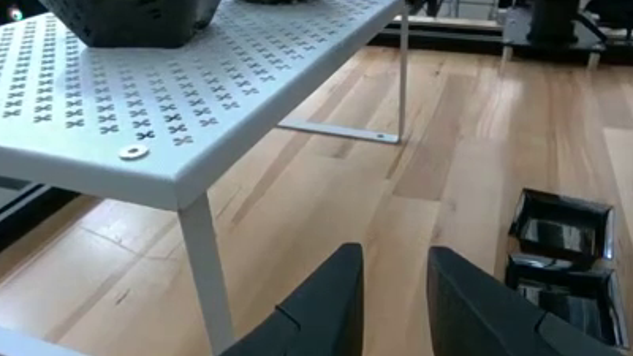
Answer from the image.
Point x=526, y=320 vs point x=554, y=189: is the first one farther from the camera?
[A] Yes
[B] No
B
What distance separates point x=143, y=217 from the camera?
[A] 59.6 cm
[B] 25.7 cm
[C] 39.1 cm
C
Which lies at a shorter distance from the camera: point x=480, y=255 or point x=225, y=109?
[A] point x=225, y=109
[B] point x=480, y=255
A
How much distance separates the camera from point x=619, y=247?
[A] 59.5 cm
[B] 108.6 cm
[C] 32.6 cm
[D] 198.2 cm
C
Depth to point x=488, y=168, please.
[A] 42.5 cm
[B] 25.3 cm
A
